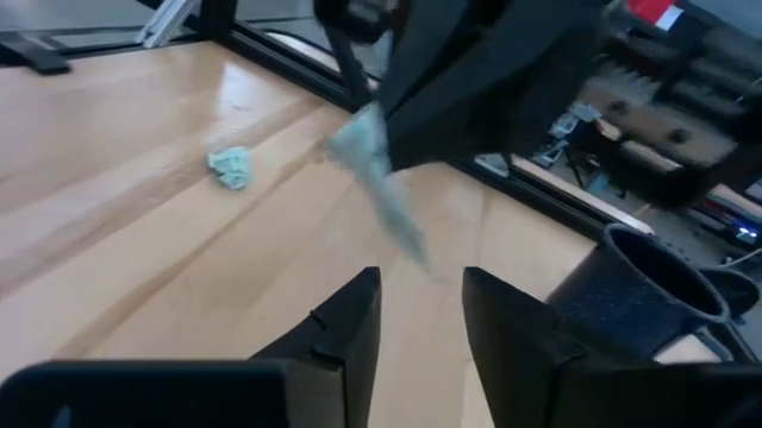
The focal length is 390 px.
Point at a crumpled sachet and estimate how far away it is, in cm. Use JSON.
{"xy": [232, 167], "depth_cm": 31.0}
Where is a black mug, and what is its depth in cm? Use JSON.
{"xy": [649, 285], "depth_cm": 26.6}
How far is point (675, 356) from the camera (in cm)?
37.4
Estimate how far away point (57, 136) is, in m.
0.267
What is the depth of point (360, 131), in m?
0.100
